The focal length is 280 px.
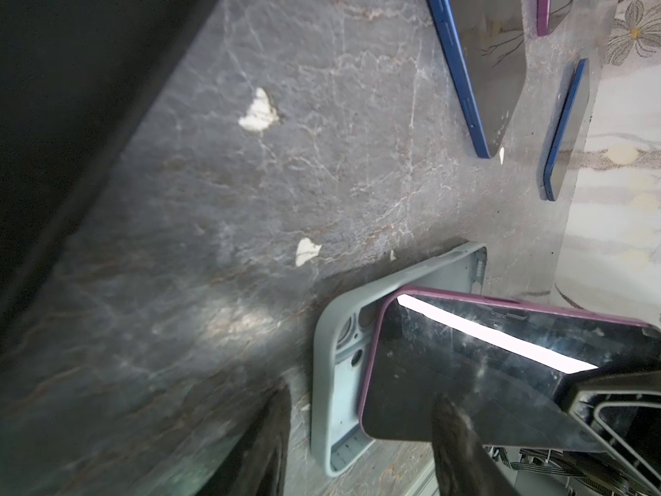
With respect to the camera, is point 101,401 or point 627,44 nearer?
point 101,401

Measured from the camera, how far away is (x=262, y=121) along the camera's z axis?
0.077 meters

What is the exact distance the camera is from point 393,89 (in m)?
0.106

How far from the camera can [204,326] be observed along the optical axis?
0.079m

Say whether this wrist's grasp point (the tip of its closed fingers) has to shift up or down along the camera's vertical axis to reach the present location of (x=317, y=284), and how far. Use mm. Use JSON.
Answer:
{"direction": "up", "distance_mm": 38}

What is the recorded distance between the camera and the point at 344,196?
10.1 cm

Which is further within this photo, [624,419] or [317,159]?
[624,419]

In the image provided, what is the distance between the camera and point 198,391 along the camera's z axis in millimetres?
81

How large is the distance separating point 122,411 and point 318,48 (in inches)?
4.01

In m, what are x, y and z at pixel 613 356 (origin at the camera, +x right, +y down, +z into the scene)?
(0.137, 0.049, 0.120)

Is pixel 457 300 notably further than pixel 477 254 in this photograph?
No

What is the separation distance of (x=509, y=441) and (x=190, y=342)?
15.0 cm

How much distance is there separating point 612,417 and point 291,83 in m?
0.203

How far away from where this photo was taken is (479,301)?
0.112 m

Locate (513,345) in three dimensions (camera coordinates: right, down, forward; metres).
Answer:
(0.082, 0.041, 0.116)

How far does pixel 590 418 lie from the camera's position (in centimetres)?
12.3

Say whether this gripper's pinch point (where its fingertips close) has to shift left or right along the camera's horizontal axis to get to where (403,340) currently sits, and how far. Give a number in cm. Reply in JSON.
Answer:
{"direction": "right", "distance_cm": 2.1}

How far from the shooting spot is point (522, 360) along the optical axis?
0.118m

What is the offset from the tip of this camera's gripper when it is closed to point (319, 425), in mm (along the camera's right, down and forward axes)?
(-14, 15, 15)

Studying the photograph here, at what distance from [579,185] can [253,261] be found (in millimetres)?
711

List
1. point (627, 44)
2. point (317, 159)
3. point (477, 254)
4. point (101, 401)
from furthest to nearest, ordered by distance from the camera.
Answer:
point (627, 44), point (477, 254), point (317, 159), point (101, 401)

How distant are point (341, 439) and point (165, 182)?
11.5 centimetres

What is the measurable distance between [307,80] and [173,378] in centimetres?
8.5

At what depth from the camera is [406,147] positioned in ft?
0.389

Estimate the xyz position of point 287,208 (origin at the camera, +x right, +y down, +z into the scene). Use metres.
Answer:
(-0.013, -0.011, 0.087)

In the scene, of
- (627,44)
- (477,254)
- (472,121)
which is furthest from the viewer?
(627,44)

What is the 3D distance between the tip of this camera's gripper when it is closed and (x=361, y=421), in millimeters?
36
